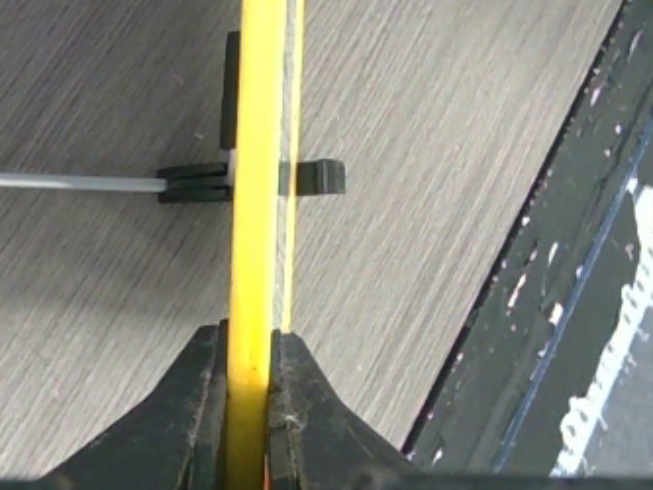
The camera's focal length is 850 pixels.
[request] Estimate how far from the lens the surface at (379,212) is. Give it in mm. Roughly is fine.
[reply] 382
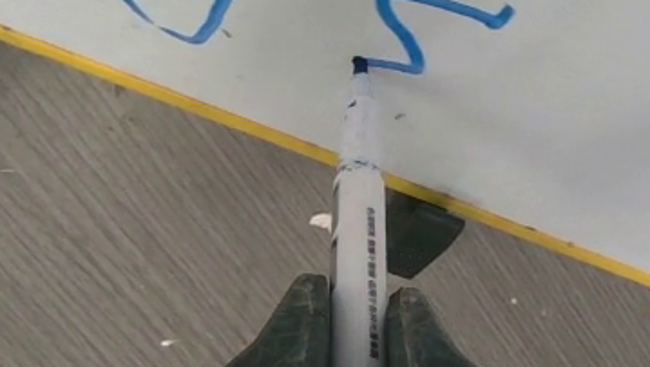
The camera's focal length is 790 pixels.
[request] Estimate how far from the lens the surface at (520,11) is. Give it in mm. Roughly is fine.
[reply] 147
